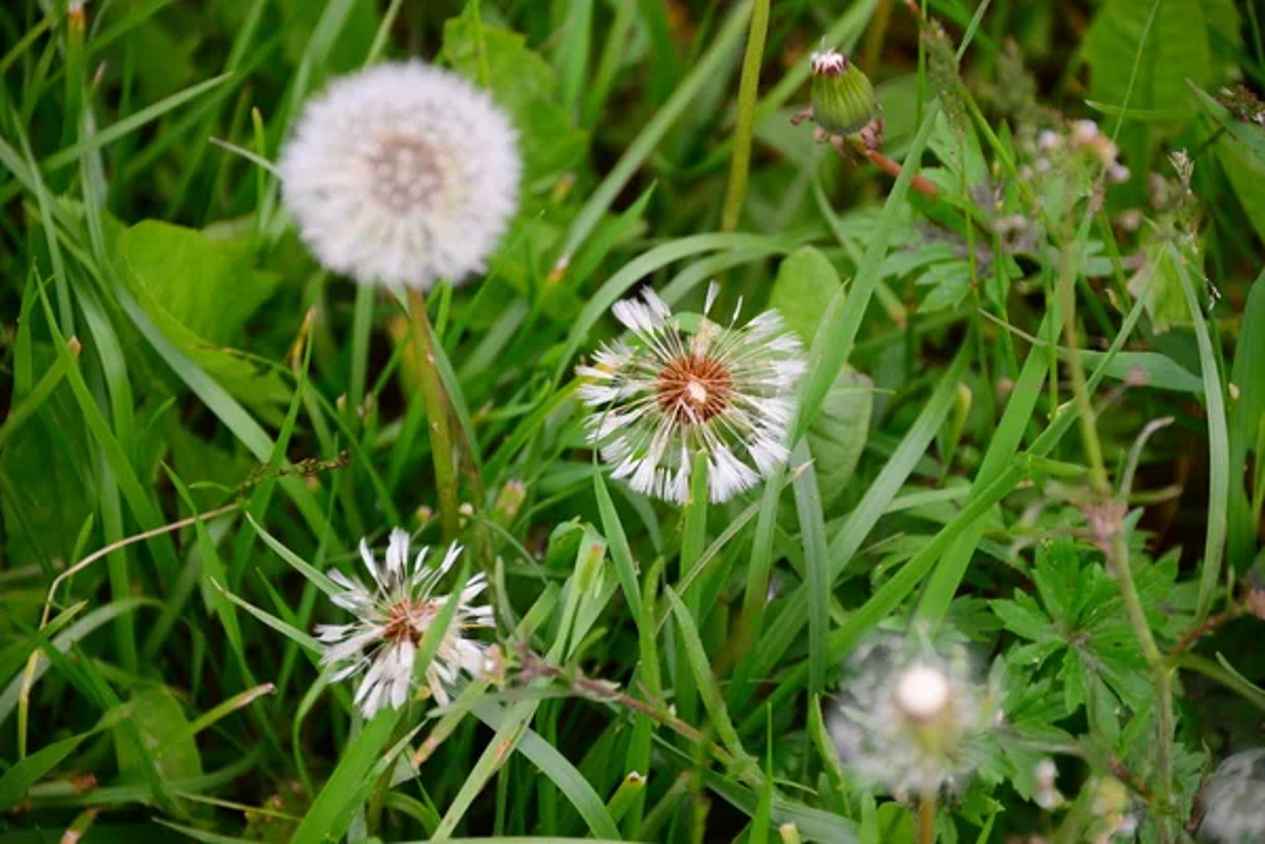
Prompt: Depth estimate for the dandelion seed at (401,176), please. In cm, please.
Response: 36.0 cm.

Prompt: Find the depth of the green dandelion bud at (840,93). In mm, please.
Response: 426 mm.

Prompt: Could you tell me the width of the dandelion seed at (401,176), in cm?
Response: 4.3 cm.

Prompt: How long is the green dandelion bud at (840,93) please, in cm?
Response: 1.8 cm.

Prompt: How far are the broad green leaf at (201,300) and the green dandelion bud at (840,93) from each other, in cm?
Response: 16.2 cm.

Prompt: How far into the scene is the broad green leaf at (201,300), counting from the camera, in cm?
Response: 48.1 cm.

